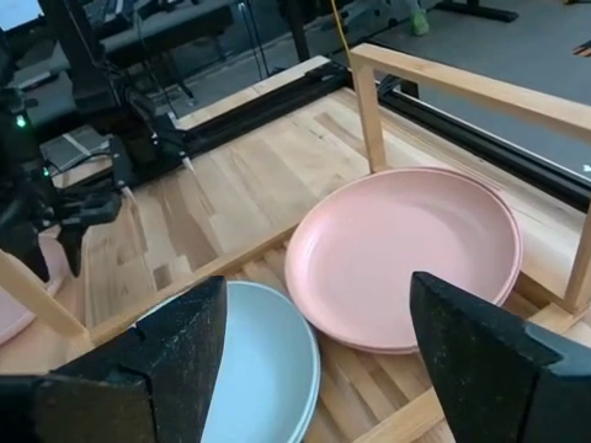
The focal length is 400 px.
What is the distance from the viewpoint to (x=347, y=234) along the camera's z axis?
39.5 cm

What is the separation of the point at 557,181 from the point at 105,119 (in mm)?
573

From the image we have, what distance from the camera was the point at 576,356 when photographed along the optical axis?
63 millimetres

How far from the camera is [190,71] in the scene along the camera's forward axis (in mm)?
3402

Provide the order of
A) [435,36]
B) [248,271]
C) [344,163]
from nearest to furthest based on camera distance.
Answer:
1. [248,271]
2. [344,163]
3. [435,36]

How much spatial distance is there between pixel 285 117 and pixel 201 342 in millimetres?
651

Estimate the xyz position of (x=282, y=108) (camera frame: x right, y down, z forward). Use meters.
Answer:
(-0.023, -0.198, 0.703)

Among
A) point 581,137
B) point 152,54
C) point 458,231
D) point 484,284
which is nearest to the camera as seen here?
point 581,137

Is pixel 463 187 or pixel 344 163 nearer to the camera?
pixel 463 187

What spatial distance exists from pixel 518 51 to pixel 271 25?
1.832m

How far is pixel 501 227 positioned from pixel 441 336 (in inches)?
10.63

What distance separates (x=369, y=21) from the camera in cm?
334.7

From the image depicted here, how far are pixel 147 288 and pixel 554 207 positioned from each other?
17.39 inches

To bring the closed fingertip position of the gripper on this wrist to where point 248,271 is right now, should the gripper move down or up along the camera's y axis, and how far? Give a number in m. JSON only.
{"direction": "down", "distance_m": 0.035}

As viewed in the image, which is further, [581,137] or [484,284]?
[484,284]

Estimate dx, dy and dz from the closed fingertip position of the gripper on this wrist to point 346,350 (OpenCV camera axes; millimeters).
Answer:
(36, 90, 228)

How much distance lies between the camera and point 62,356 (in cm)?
41.4

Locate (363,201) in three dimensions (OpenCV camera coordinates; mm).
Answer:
(69, -20, 408)

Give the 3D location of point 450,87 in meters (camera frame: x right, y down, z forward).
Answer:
(0.110, -0.095, 0.288)

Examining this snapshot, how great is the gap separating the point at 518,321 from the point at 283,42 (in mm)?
3601

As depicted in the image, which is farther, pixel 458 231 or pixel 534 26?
pixel 534 26

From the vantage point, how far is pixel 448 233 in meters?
0.355

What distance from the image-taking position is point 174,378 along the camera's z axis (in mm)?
67

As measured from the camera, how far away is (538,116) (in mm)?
234

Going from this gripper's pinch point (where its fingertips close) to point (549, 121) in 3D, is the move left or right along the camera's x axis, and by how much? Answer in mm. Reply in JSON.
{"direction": "right", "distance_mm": 137}

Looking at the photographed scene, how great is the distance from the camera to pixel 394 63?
0.335 meters

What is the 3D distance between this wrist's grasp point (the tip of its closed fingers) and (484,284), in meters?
0.240
